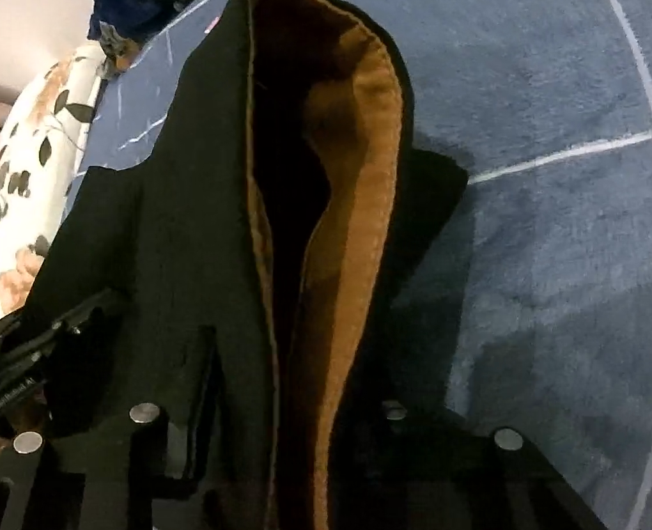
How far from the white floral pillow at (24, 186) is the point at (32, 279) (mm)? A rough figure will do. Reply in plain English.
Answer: Around 174mm.
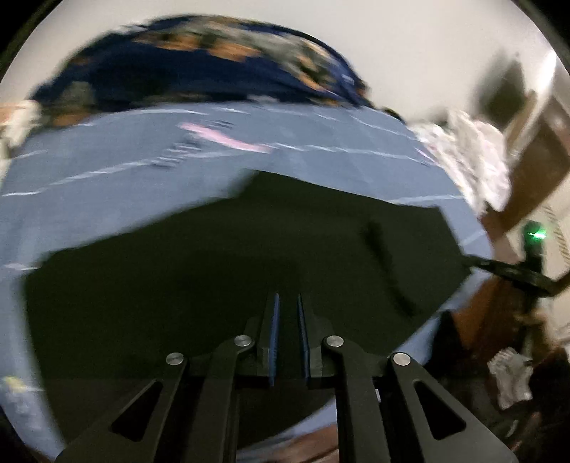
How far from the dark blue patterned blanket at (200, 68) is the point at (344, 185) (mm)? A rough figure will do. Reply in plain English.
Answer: Around 319mm.
